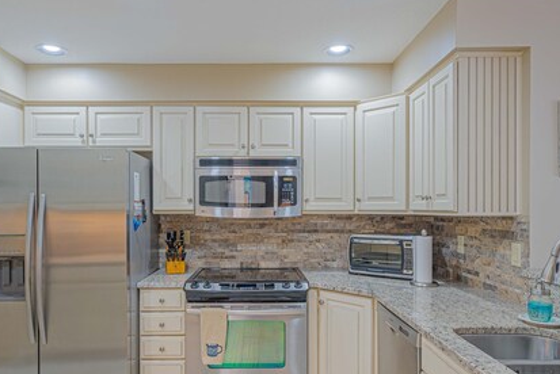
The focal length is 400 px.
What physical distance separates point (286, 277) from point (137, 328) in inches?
42.1

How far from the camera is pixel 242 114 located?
3.09 meters

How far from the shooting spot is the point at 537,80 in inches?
83.3

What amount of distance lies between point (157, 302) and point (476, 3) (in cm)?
254

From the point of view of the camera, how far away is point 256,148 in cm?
307

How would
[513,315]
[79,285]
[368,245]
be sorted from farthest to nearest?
1. [368,245]
2. [79,285]
3. [513,315]

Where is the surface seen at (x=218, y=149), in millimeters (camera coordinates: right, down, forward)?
(-474, -280, 3048)

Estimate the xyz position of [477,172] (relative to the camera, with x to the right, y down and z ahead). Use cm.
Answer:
(105, -7, 217)

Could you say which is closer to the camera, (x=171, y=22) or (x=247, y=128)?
(x=171, y=22)

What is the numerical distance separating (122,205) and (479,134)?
6.82 feet

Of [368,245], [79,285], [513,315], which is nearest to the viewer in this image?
[513,315]

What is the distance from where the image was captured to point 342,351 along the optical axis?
97.8 inches

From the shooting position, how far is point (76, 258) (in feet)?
7.66

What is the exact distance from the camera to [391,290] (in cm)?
239

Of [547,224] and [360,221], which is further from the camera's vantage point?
[360,221]

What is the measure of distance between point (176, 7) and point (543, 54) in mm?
1938

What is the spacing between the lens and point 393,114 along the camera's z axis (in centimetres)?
285

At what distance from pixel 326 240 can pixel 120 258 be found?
167cm

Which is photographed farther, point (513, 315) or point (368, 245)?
point (368, 245)

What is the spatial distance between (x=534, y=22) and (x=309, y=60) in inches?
55.5

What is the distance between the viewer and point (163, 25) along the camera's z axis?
2430 millimetres

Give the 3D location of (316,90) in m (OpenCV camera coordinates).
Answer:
(0.28, -0.74, 3.12)

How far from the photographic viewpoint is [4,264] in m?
2.34
